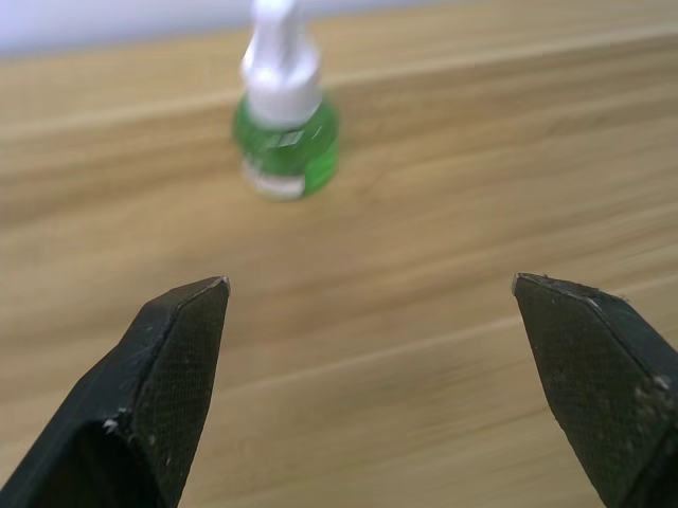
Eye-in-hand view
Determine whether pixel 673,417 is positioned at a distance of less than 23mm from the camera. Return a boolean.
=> False
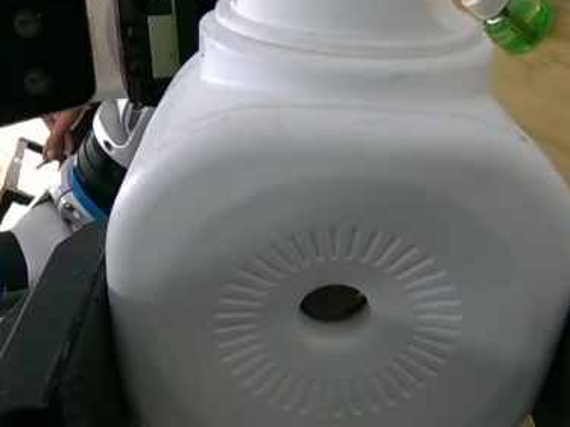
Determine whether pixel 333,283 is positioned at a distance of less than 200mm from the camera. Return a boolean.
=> True
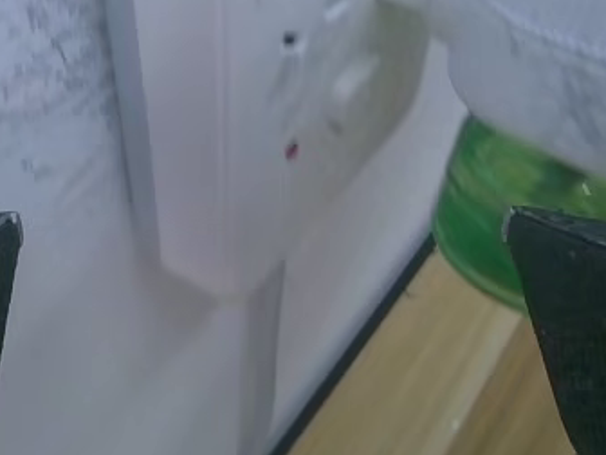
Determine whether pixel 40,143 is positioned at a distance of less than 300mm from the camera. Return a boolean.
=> True
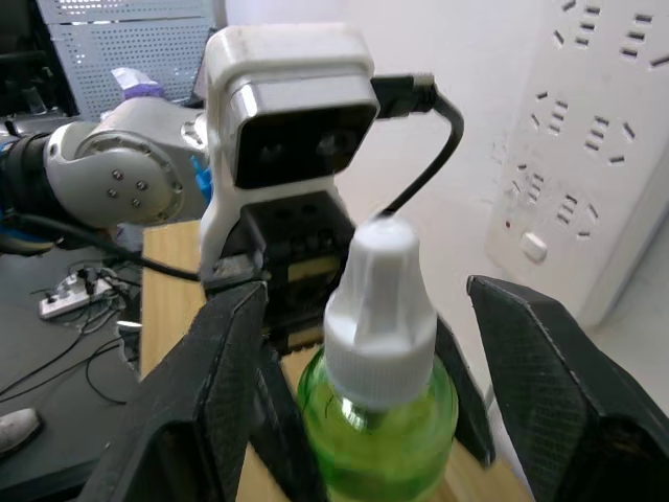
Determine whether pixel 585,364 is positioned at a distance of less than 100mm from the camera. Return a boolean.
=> True
